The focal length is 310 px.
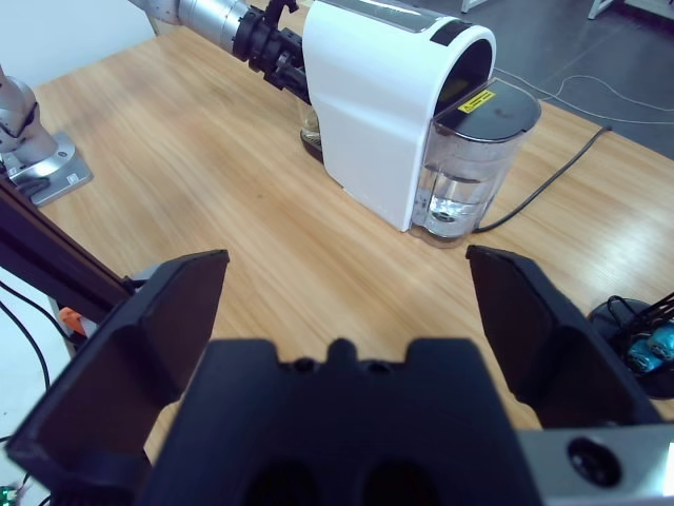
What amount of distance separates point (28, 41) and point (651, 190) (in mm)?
1301

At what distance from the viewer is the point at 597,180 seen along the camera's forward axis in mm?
465

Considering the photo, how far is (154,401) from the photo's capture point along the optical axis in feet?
0.268

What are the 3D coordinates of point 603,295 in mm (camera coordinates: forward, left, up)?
(367, -307, -33)

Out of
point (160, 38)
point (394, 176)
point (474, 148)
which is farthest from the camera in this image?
point (160, 38)

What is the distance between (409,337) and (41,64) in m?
1.083

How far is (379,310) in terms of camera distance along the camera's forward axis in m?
0.370

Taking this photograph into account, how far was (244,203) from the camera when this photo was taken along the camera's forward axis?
47.5 centimetres

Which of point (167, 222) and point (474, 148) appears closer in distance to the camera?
point (474, 148)

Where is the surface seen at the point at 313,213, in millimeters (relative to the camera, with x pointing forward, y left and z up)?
(459, 47, 80)

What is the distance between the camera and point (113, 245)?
44.4cm

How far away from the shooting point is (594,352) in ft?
0.214

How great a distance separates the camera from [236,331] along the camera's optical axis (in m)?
0.365

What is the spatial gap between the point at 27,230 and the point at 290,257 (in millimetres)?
251

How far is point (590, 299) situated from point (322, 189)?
0.379 m

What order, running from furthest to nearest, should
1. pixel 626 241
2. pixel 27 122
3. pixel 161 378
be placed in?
pixel 27 122, pixel 626 241, pixel 161 378

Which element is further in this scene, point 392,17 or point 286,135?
point 286,135

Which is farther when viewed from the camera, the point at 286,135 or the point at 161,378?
the point at 286,135

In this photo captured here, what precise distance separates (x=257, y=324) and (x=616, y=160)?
0.593m

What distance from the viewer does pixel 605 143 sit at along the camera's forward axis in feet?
1.667

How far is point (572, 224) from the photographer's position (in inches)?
16.73

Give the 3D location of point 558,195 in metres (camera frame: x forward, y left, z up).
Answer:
(0.453, -0.310, 0.105)

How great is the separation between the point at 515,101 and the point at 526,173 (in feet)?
0.705
